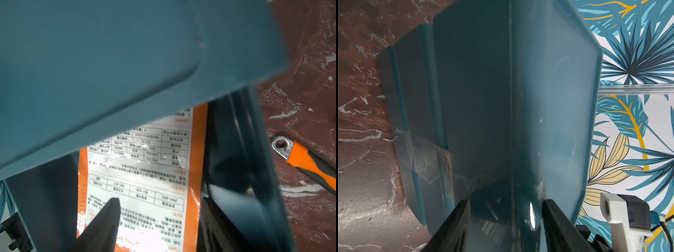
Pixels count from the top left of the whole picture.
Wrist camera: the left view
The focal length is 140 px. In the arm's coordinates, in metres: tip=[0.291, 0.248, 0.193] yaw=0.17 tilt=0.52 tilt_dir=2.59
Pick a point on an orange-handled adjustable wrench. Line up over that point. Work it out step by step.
Orange-handled adjustable wrench: pixel (319, 172)
Going straight down, the gripper lands at: (169, 190)
Error right in the image: about 0.160 m
Error up in the image: about -0.020 m, ignoring height (the point only appears above the landing spot because of the viewpoint)
Image right, in the arm's axes = (cos(yaw), sin(yaw)) = (cos(0.17), sin(0.17)) = (0.986, 0.169)
Image up, in the arm's axes = (-sin(yaw), cos(yaw)) = (-0.169, 0.986)
Move = error right * image right + error up * image up = 0.160 * (0.986, 0.169) + (-0.020) * (-0.169, 0.986) = (0.161, 0.007) m
Goal = tip + move = (0.291, 0.248) + (0.161, 0.007) = (0.452, 0.255) m
Length of the move = sqrt(0.161^2 + 0.007^2) = 0.161 m
Lined up already (within 0.02 m)? 0.161 >= 0.02, so no
